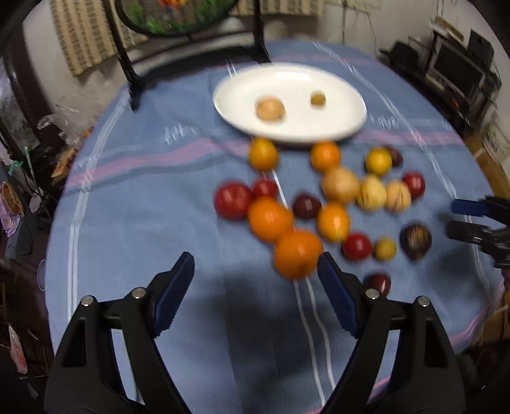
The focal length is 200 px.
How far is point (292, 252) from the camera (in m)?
0.155
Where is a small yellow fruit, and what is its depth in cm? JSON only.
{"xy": [378, 163], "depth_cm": 21.0}
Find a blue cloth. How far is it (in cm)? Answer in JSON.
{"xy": [252, 341], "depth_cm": 14.5}
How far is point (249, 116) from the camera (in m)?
0.292
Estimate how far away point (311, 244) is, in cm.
15.6
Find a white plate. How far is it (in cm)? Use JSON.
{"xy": [305, 124], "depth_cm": 27.8}
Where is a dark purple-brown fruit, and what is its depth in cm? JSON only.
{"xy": [307, 206], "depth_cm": 19.6}
